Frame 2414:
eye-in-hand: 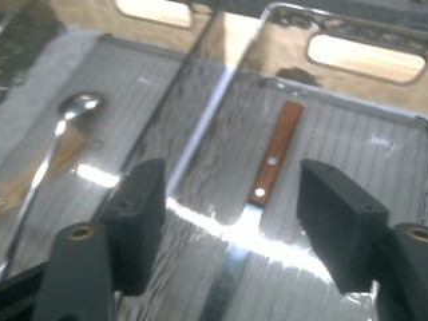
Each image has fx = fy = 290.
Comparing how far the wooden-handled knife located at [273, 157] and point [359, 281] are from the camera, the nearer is point [359, 281].
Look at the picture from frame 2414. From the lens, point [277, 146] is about twenty-four centimetres away.
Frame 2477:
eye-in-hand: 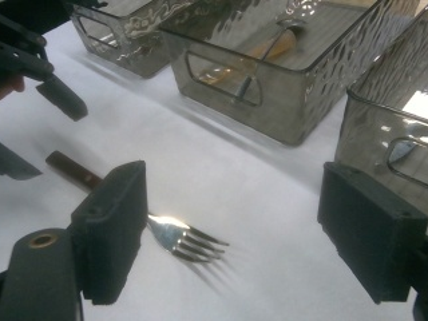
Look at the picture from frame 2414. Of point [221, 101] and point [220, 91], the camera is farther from point [220, 91].
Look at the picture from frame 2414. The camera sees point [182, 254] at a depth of twenty-one centimetres.
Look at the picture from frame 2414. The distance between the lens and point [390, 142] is twenty-four centimetres.
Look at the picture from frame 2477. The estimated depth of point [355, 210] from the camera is eight centimetres.
